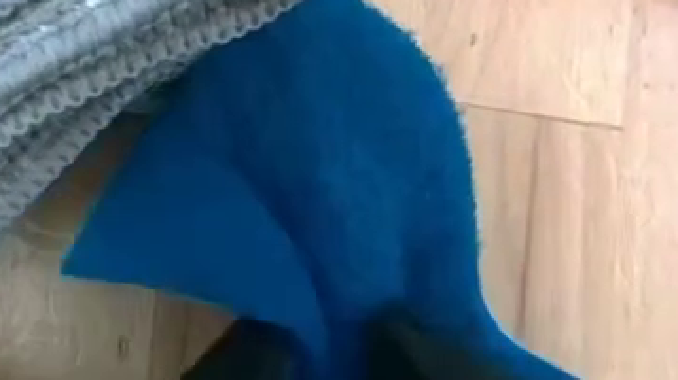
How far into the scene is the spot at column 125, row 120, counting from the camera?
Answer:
Approximately 9cm.
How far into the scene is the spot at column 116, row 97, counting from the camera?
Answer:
Approximately 8cm.
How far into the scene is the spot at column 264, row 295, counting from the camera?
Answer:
Approximately 9cm.
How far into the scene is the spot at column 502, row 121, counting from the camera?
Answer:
Approximately 12cm.
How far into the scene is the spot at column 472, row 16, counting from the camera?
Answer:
Approximately 11cm.
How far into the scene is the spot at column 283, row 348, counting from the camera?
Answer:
Approximately 9cm.
